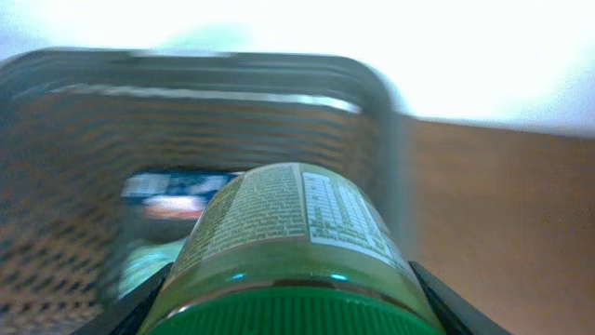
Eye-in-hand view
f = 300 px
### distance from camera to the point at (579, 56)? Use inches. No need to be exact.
about 16 in

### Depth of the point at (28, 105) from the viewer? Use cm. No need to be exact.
about 33 cm

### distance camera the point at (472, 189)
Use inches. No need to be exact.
about 20 in

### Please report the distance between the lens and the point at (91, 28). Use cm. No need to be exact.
about 55 cm

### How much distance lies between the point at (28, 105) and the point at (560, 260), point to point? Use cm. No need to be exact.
about 74 cm

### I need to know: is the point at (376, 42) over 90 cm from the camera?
no

